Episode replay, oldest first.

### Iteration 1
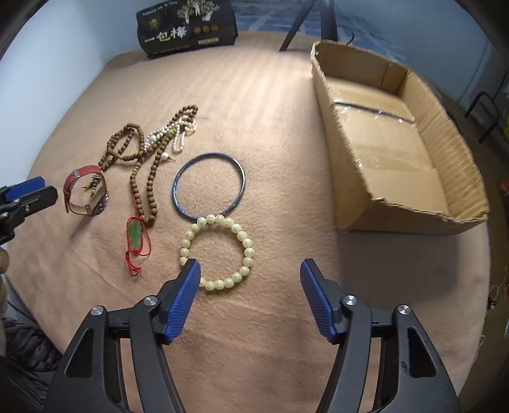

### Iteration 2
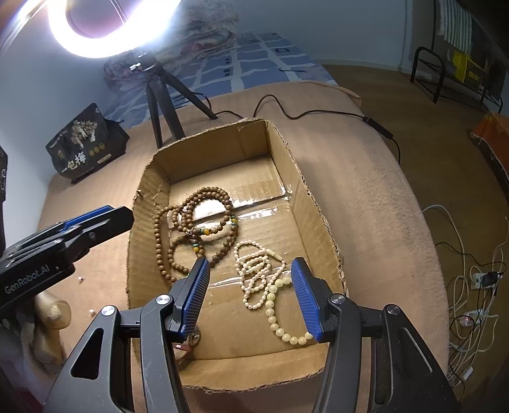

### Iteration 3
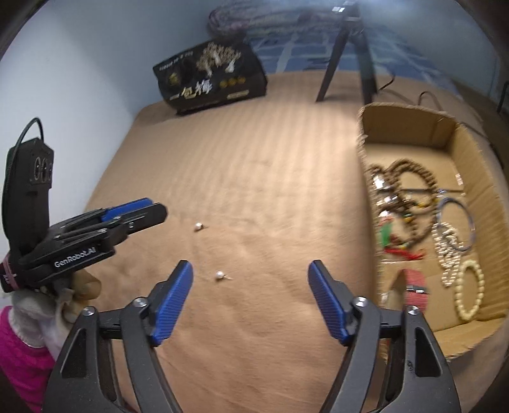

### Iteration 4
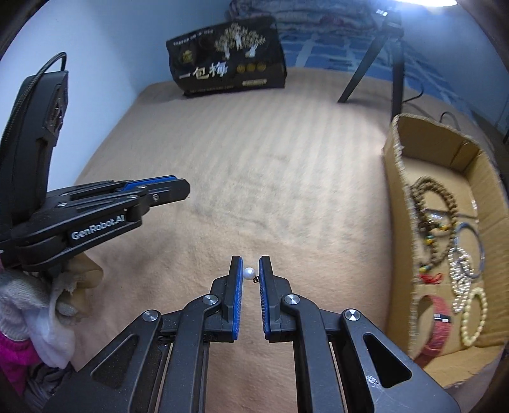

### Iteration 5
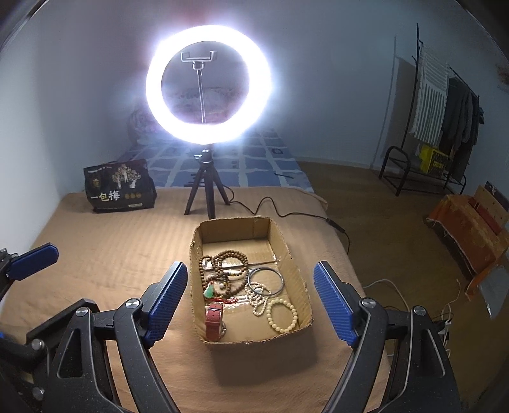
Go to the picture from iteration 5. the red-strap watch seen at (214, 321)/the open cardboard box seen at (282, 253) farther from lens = open cardboard box
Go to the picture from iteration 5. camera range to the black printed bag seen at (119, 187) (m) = 0.489
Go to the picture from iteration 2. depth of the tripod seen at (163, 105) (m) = 0.241
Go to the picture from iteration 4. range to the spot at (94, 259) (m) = 0.232
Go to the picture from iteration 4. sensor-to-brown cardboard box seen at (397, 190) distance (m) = 0.142
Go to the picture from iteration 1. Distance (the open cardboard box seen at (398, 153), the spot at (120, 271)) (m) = 0.318
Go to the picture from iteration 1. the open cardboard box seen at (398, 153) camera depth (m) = 0.169
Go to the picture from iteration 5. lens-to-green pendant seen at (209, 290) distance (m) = 0.330
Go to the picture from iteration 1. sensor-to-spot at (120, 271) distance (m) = 0.151
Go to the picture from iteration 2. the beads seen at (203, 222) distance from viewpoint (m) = 0.230
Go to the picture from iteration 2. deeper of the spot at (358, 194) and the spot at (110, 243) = spot at (110, 243)
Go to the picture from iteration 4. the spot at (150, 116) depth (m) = 0.390
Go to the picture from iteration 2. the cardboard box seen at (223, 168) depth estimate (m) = 0.271
